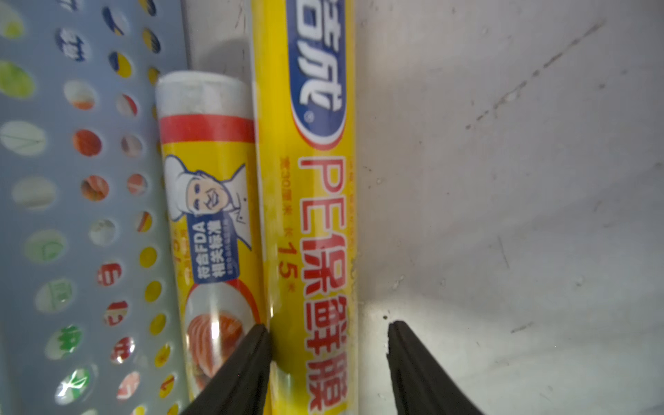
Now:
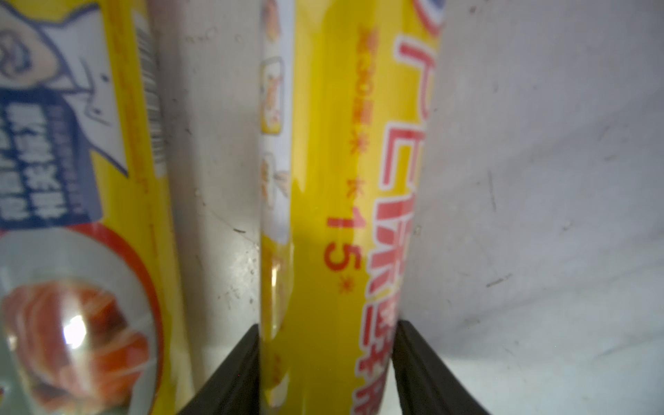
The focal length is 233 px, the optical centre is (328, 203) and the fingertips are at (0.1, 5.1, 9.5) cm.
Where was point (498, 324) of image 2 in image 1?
[528, 367]
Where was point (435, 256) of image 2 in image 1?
[461, 304]
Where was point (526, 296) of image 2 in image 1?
[550, 342]
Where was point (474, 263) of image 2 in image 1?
[496, 311]
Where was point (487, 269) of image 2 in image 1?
[509, 316]
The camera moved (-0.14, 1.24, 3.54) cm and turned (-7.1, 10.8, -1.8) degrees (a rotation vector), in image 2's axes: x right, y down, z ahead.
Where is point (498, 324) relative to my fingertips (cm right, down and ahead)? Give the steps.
Match in image 1: (528, 367)
Lens distortion: small
Without the rotation = (528, 367) rotated by (7.1, -10.8, 1.8) degrees = (448, 315)
Parallax in x = 448 - 498 = -50 px
Pixels from centre = 448 - 328 = 120 px
Depth = (focal length * move right - pixels from centre * move ahead) / parallax = (233 * (-0.14) - 120 * 3.54) / (-50) = (-32.62 - 424.8) / (-50) = -457.42 / (-50) = 9.1 cm
Right of the camera ≈ 6.7 cm
Down from the camera ≈ 4.4 cm
From the fingertips = (right, down, depth) - fingertips = (6.7, 4.4, 9.1) - (0.1, 5.1, 9.5) = (6.6, -0.7, -0.4) cm
If I closed now, would that point be between the fingertips? no
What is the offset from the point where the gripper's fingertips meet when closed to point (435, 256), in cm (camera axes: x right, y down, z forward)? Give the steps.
Match in image 1: (461, 304)
Lens distortion: small
Without the rotation = (461, 304) rotated by (7.1, -10.8, 1.8) degrees = (401, 268)
Parallax in x = 401 - 435 = -34 px
Pixels from centre = 401 - 328 = 73 px
Depth = (focal length * move right - pixels from centre * move ahead) / parallax = (233 * (-0.14) - 73 * 3.54) / (-34) = (-32.62 - 258.42) / (-34) = -291.04 / (-34) = 8.6 cm
Right of the camera ≈ 4.0 cm
Down from the camera ≈ 1.8 cm
From the fingertips = (right, down, depth) - fingertips = (4.0, 1.8, 8.6) - (0.1, 5.1, 9.5) = (3.9, -3.3, -0.9) cm
If I closed now, would that point be between the fingertips? no
